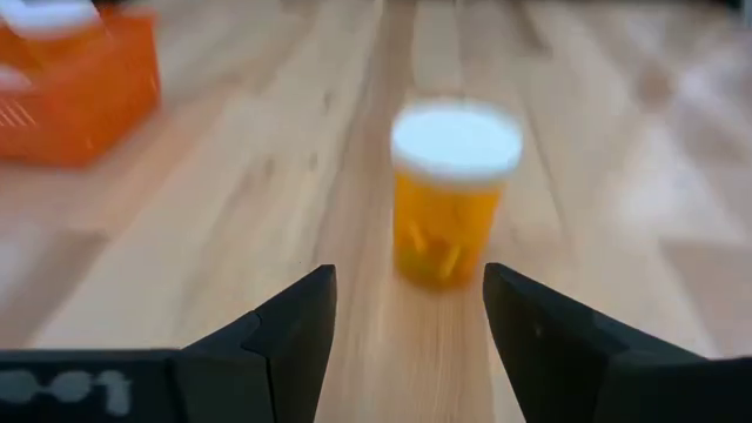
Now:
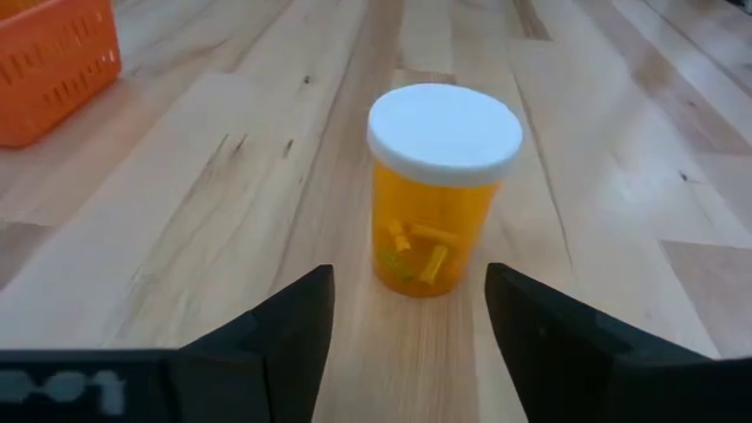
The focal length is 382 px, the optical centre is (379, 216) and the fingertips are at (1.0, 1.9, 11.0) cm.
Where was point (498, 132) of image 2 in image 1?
[501, 141]
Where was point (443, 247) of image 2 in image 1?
[456, 246]
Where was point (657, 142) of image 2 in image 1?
[657, 151]
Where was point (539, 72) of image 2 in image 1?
[543, 86]
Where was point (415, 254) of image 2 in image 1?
[432, 253]
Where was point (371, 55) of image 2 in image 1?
[386, 76]
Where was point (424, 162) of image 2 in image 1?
[438, 169]
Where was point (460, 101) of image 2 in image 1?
[468, 114]
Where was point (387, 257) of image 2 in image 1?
[406, 257]
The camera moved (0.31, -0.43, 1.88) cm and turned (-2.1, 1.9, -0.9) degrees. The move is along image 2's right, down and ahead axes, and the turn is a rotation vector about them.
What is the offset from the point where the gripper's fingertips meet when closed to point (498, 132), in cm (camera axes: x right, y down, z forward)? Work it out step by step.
Match in image 1: (501, 141)
Lens distortion: small
Corrected for the turn = (501, 141) rotated by (2.1, -1.9, 0.9) degrees = (489, 129)
Disparity in x = 489 - 498 = -9 px, too small to triangulate
Depth by eye ≈ 10.1 cm
Right of the camera = (x - centre x) · depth / focal length = (498 - 379) · 10.1 / 382 = 3.1 cm
Down from the camera = (y - centre y) · depth / focal length = (132 - 216) · 10.1 / 382 = -2.2 cm
Offset = (right, down, depth) - fingertips = (3.1, -2.2, 10.1) - (1.0, 1.9, 11.0) = (2.1, -4.1, -0.9) cm
If I closed now, would that point be between the fingertips? no
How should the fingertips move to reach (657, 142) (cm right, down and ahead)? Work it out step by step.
Match in image 1: (657, 151)
Lens distortion: small
Corrected for the turn = (657, 151) rotated by (2.1, -1.9, 0.9) degrees = (641, 142)
Disparity in x = 641 - 657 = -16 px
Pixels from centre = 641 - 379 = 262 px
Depth = (focal length · move right - pixels from centre · move ahead) / disparity = (382 · 0.31 - 262 · 1.88) / (-16) = (118.42 - 492.56) / (-16) = -374.14 / (-16) = 23.4 cm
Right of the camera ≈ 17.3 cm
Down from the camera ≈ -4.6 cm
Offset = (right, down, depth) - fingertips = (17.3, -4.6, 23.4) - (1.0, 1.9, 11.0) = (16.3, -6.5, 12.4) cm
If I closed now, would that point be between the fingertips? no
